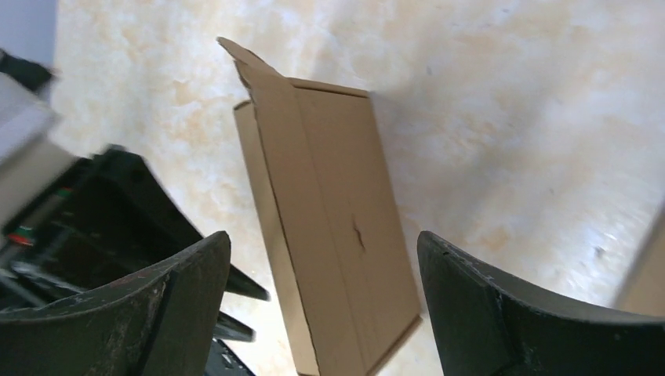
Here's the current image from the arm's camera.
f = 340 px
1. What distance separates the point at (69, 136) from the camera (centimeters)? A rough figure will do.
It's 54 centimeters away.
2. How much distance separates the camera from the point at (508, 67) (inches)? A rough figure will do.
It's 8 inches away.
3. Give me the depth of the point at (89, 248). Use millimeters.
Roughly 155 millimeters from the viewpoint.
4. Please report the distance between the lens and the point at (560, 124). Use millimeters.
Roughly 204 millimeters from the viewpoint.
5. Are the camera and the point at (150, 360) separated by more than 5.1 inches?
no
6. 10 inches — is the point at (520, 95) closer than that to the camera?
yes
